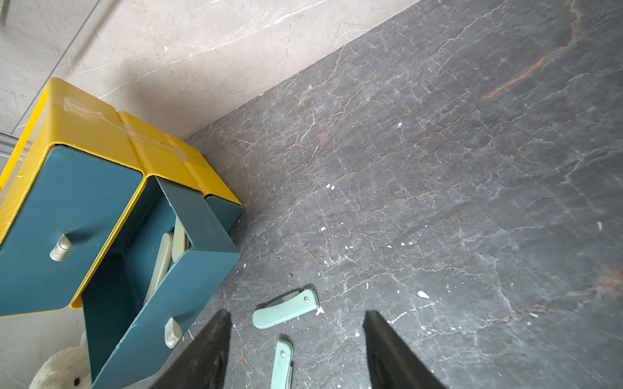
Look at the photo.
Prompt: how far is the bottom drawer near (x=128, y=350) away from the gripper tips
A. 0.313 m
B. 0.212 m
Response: B. 0.212 m

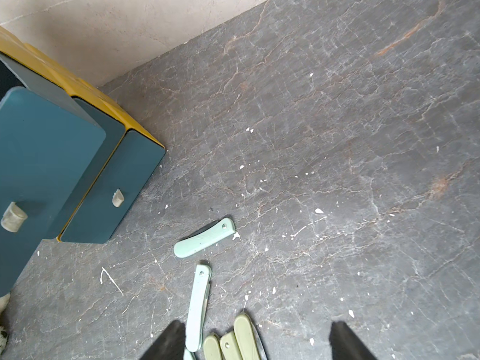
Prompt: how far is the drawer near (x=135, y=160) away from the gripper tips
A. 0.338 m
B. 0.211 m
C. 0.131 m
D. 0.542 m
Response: A. 0.338 m

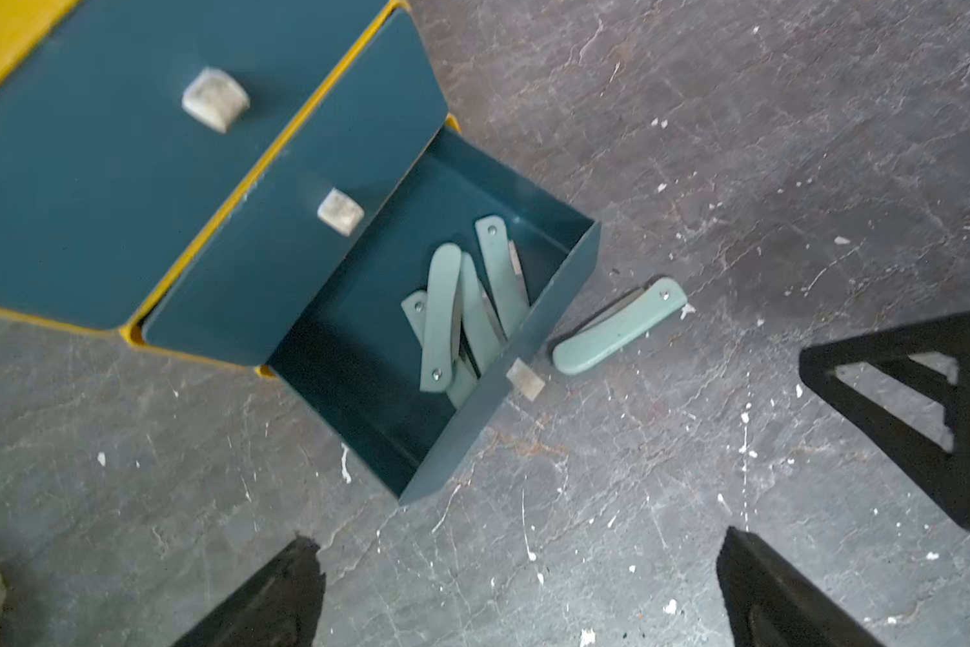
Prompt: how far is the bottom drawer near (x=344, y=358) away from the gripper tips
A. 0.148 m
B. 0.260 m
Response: B. 0.260 m

